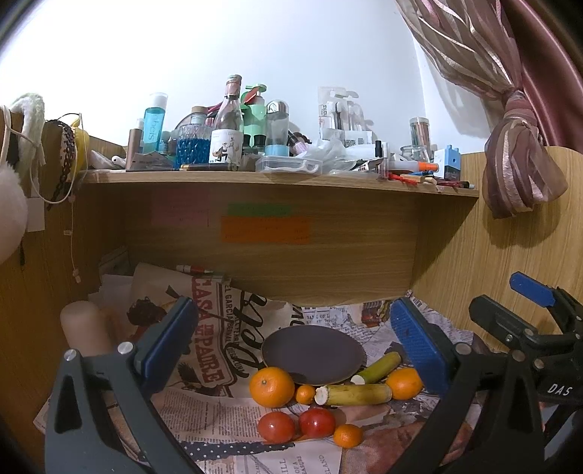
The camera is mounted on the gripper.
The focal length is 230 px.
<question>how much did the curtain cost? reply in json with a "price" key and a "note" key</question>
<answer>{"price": null, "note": "can't tell what the curtain cost from a photo"}</answer>
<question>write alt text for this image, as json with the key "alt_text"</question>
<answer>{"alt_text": "orange and red produce around a dark plate on a printed cover, with a wooden shelf of bottles above and a tied curtain to the right"}</answer>
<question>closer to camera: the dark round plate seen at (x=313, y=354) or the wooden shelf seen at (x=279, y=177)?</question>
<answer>The wooden shelf.</answer>
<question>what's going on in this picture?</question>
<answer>a gripper is reaching toward a table with round fruit or veg and a dark plate on a printed cover, below a wooden shelf crowded with bottles.</answer>
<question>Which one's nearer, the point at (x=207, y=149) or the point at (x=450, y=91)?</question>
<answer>The point at (x=207, y=149).</answer>
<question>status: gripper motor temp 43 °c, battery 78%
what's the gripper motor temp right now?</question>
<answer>the gripper motor is at 43 °c.</answer>
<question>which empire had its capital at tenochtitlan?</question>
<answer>the aztec empire</answer>
